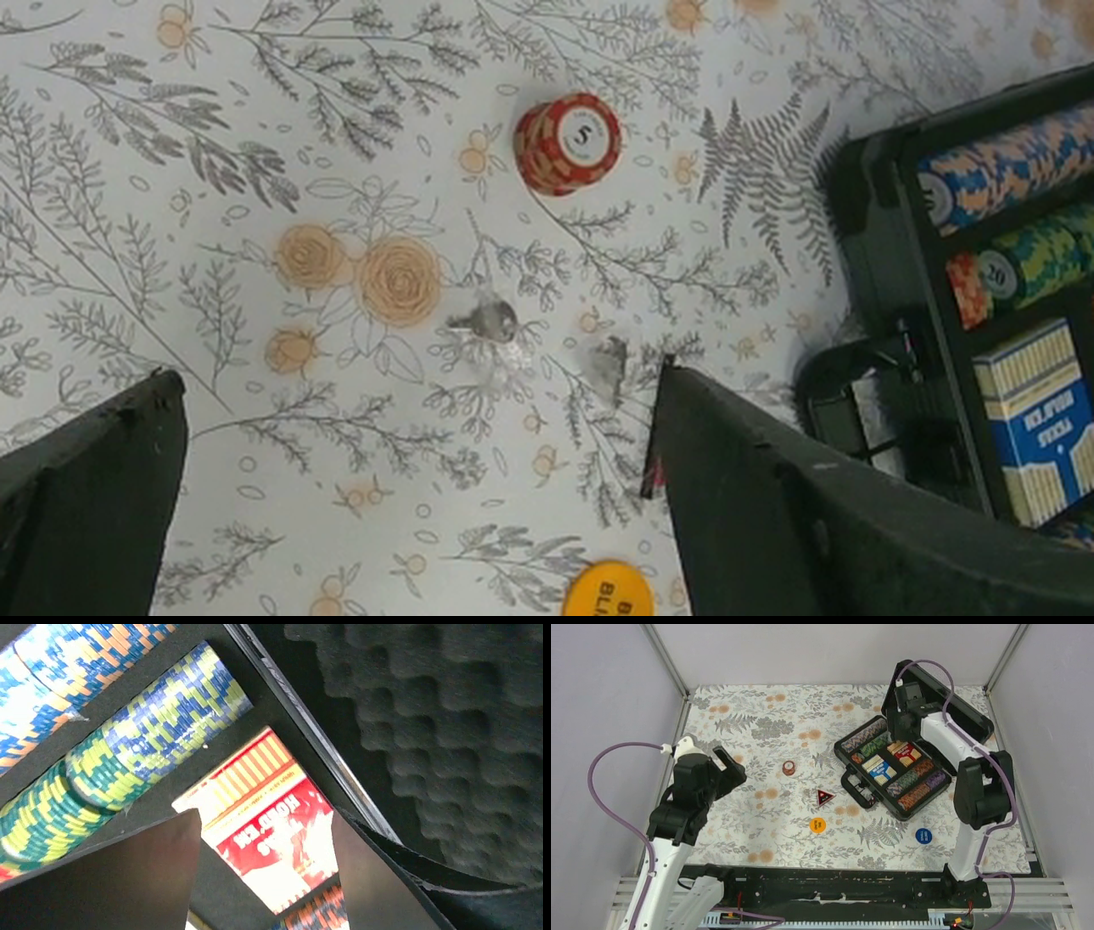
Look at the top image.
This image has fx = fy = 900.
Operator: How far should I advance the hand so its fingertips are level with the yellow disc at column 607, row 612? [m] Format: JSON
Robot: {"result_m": 0.068}
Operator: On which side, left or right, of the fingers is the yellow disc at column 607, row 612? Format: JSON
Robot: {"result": "right"}
